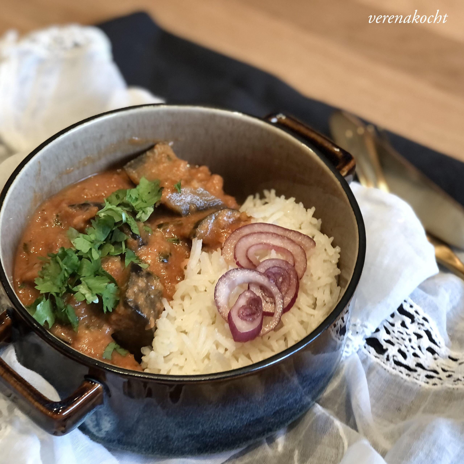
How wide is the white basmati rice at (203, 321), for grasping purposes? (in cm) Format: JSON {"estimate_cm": 6.5}
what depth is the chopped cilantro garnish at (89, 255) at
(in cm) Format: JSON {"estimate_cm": 36.7}
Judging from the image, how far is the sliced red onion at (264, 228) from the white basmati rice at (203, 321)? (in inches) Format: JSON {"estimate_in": 2.2}
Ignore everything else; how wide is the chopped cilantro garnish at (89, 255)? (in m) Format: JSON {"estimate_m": 0.035}
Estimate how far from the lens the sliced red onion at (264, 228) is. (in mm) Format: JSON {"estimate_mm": 389}
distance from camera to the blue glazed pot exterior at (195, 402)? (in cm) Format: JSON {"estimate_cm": 31.5}
